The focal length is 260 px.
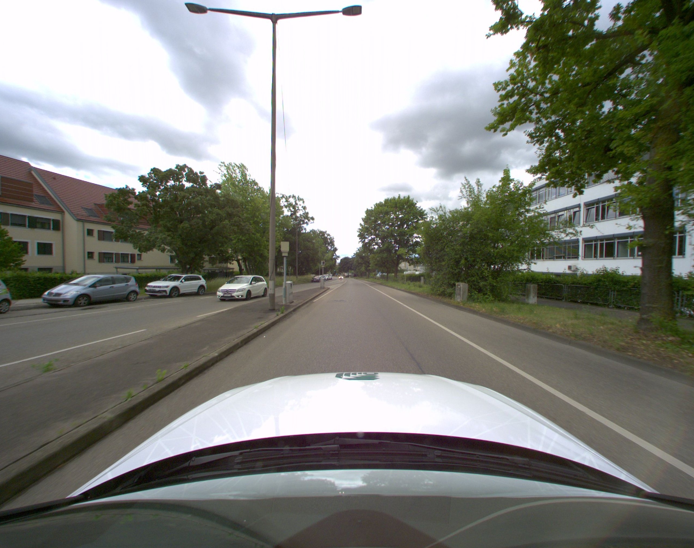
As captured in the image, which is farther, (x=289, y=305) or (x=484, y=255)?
(x=484, y=255)

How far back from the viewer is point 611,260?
945 inches

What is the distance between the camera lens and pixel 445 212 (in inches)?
558

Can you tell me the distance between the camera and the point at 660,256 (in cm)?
539

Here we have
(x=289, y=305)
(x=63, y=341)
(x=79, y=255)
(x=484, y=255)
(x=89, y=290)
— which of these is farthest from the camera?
(x=79, y=255)

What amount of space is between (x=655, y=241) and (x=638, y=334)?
1.98 meters

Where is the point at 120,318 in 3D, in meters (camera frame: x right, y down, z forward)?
(-8.14, 1.57, 9.69)

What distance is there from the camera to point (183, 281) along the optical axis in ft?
64.4

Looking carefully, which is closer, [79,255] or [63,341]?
[63,341]

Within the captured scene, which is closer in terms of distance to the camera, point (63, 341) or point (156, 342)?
point (156, 342)

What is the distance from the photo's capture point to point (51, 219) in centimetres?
3106

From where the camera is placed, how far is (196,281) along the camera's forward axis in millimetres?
20928

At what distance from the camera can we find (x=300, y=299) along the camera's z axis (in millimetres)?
14504

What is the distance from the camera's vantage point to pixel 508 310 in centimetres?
944

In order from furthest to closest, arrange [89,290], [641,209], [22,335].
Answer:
1. [89,290]
2. [22,335]
3. [641,209]

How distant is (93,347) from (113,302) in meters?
12.0

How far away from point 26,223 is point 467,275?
144ft

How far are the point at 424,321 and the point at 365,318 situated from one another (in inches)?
75.4

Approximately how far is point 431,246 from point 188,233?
19606 mm

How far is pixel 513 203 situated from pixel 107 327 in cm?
1799

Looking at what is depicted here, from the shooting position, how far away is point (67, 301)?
42.8 feet

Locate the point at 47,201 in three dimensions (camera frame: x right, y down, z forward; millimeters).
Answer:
(-34688, -8312, 31294)

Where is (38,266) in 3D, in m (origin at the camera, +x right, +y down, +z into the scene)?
(-34.20, -0.80, 30.02)
